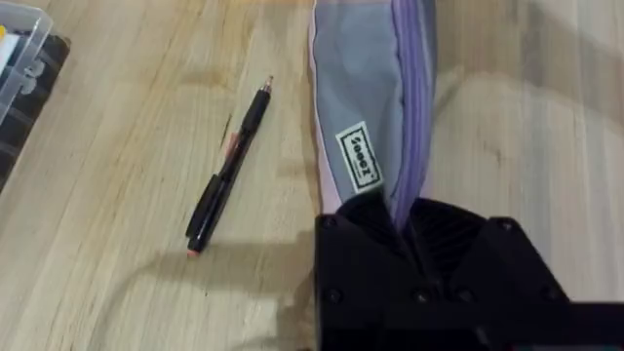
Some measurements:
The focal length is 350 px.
less depth (the pouch at [366, 107] vs the black pen at [226, 173]): pouch
less depth (the surface at [88, 123] vs the surface at [361, 55]): surface at [361, 55]
less depth (the surface at [436, 259] vs the surface at [25, 193]): surface at [436, 259]
